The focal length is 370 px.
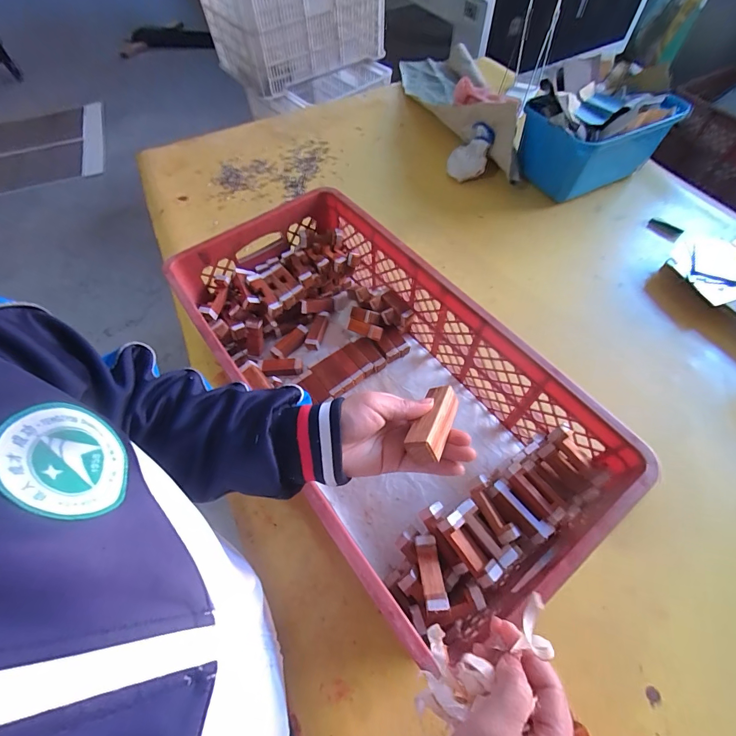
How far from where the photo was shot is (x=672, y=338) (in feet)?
2.253

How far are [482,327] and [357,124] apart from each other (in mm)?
906

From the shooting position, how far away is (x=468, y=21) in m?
1.882

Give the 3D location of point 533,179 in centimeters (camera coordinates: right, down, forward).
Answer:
(40.8, -46.6, 90.3)

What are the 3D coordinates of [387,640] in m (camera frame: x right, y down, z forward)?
(0.024, 0.343, 0.459)

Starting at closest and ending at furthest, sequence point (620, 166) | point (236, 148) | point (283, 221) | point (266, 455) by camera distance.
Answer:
point (266, 455) < point (283, 221) < point (620, 166) < point (236, 148)

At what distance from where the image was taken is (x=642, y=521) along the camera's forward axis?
0.519 meters

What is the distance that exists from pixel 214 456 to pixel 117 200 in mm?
2231

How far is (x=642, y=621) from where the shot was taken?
465 mm

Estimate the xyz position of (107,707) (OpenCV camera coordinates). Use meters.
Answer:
(-0.111, 0.145, 0.156)

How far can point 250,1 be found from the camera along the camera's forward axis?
113.1 centimetres

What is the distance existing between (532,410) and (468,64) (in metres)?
1.171

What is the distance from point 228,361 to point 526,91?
1243 millimetres

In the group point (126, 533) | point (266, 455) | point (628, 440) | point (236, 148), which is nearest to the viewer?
point (126, 533)

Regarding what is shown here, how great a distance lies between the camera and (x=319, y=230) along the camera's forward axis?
681 mm

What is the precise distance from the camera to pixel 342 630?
46.9cm

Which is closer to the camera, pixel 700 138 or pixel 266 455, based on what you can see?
pixel 266 455

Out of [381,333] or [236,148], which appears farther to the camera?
[236,148]

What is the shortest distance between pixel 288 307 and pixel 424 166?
1.923 ft

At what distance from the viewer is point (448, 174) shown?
928 mm

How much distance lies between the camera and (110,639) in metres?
0.167

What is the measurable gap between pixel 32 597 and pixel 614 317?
0.837m

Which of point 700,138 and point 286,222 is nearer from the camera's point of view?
point 286,222
